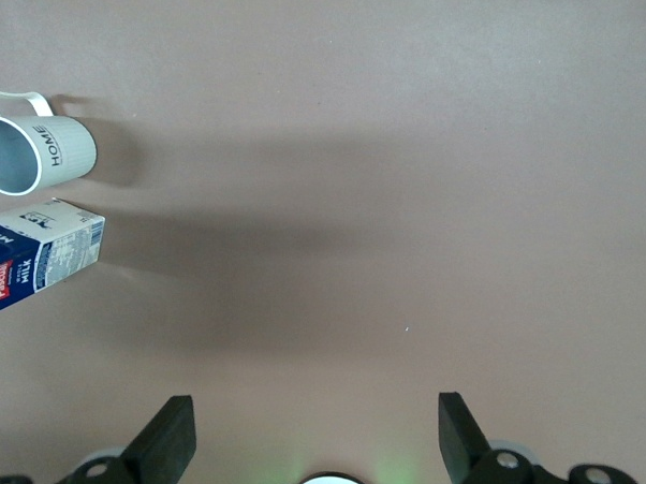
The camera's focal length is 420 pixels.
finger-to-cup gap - 17.7 inches.
